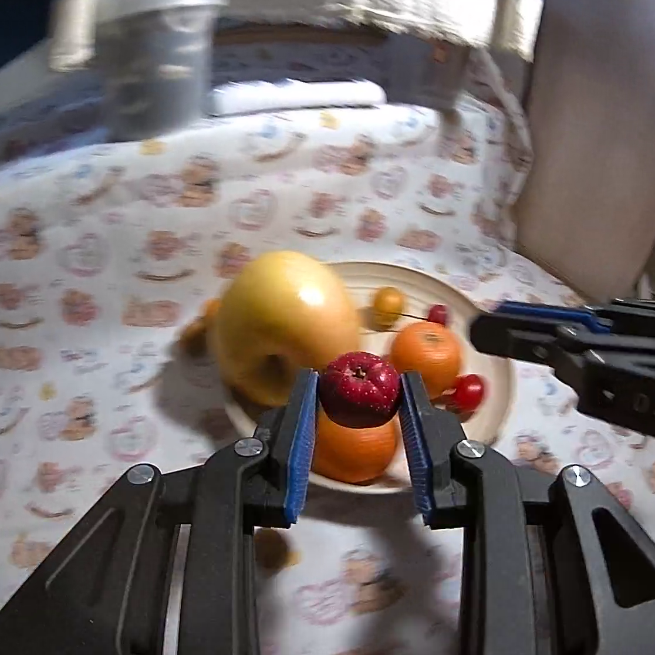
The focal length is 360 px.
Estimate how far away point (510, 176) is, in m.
0.39
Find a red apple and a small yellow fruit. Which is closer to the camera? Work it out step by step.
Red apple: pixel (357, 388), depth ≈ 11.3 cm
Small yellow fruit: pixel (390, 299), depth ≈ 27.1 cm
Comparison: 11.3 < 27.1
Answer: red apple
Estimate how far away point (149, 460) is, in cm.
17.8
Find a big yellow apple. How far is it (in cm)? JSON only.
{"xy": [286, 314], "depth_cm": 17.2}
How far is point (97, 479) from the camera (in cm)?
15.7
